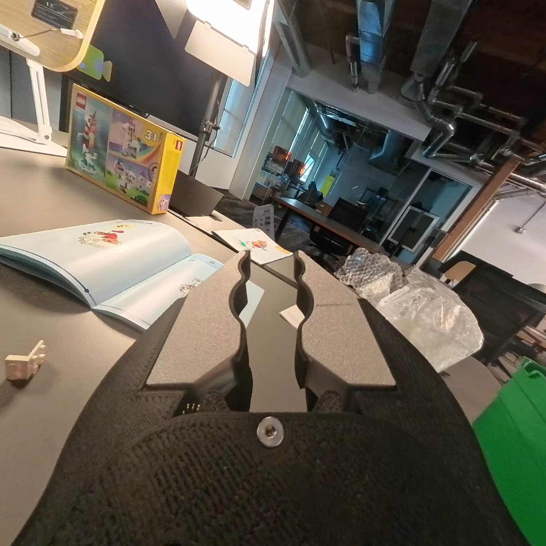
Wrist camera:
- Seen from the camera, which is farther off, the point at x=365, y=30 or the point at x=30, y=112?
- The point at x=365, y=30
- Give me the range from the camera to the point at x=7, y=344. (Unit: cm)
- Approximately 15 cm
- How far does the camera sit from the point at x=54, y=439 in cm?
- Approximately 12 cm
